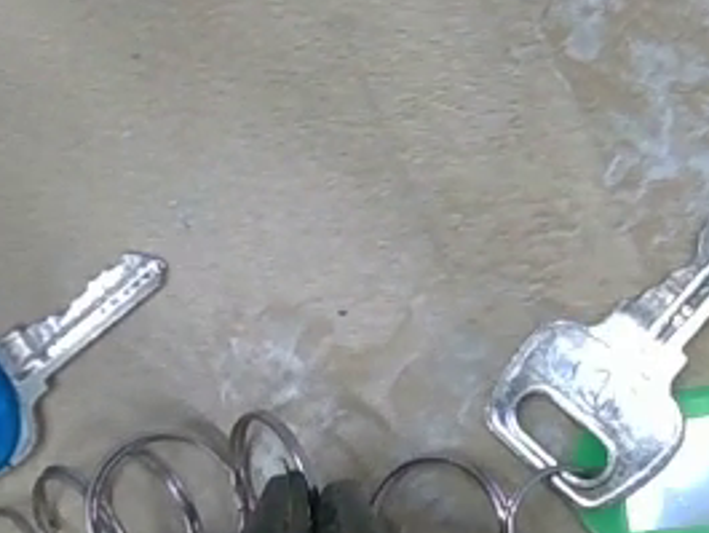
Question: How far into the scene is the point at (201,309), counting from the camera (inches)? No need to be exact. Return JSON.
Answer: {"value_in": 6}

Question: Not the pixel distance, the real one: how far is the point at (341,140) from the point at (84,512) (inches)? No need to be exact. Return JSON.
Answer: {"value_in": 3}

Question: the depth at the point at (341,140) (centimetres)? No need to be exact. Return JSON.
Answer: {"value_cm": 16}

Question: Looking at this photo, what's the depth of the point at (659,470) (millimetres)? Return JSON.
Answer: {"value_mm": 142}

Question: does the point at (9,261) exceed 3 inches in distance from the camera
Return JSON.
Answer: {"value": true}

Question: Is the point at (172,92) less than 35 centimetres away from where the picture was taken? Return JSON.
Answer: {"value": true}

